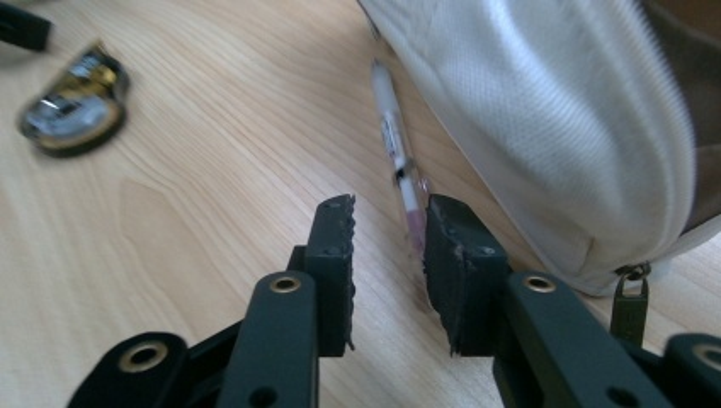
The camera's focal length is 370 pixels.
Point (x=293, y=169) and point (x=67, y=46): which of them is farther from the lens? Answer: It's point (x=67, y=46).
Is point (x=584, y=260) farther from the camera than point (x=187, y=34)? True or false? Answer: False.
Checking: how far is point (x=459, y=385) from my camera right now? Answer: Approximately 11.6 centimetres.
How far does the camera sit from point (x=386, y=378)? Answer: Looks like 11.9 centimetres.
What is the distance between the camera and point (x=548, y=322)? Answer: It's roughly 6.0 centimetres from the lens.
